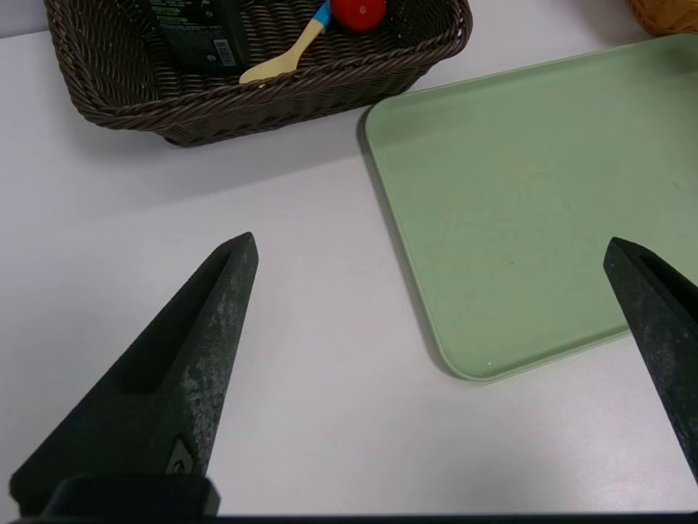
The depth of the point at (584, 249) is 39.5 centimetres.
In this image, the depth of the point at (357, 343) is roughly 38.1 centimetres.
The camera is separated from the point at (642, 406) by 35.6 centimetres.
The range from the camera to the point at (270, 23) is 46.5 centimetres.
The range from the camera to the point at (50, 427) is 37.1 centimetres.
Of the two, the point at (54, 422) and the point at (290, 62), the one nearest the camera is the point at (54, 422).
